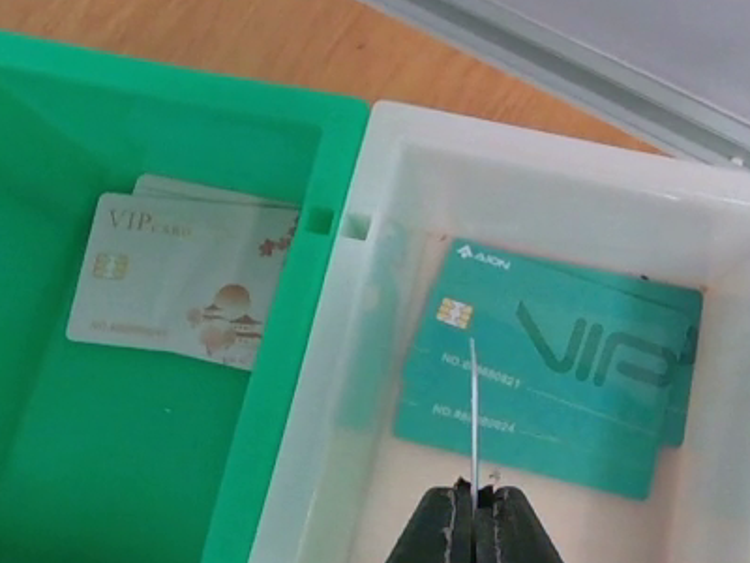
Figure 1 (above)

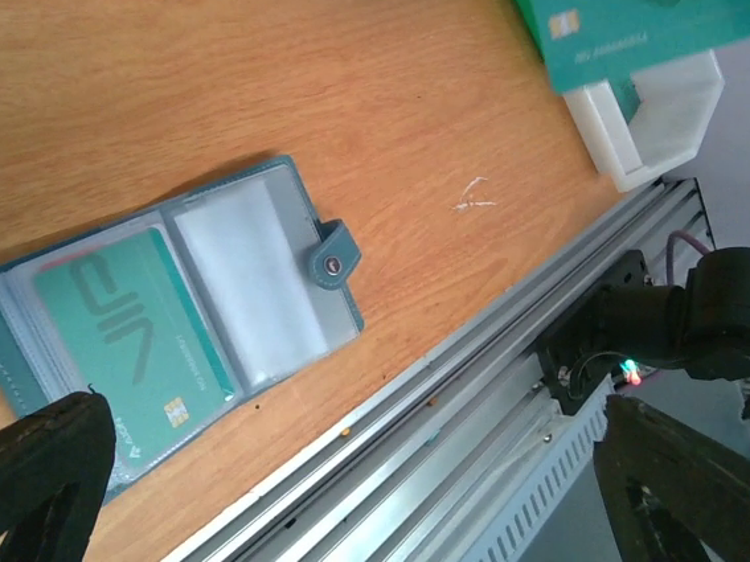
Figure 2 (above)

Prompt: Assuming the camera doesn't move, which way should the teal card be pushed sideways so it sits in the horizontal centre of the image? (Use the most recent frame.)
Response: right

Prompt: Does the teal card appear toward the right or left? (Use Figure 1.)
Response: right

